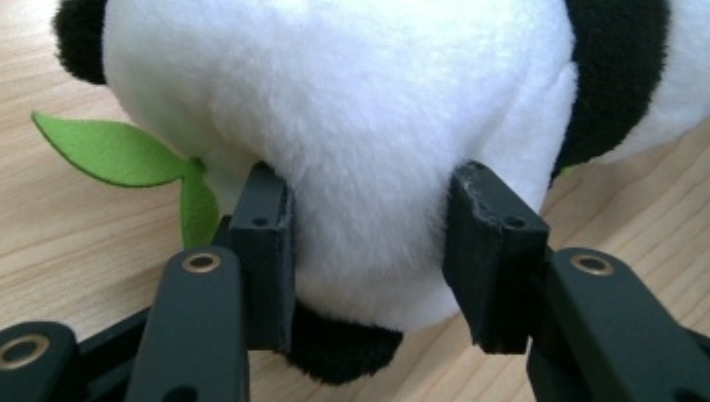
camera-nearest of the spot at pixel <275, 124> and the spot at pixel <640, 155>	The spot at pixel <275, 124>.
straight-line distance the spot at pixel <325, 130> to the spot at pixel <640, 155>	9.3 in.
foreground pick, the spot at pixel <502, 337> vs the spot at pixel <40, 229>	The spot at pixel <502, 337>.
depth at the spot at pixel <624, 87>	5.1 in.
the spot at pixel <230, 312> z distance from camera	2.4 in.
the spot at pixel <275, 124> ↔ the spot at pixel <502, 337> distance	2.1 in.
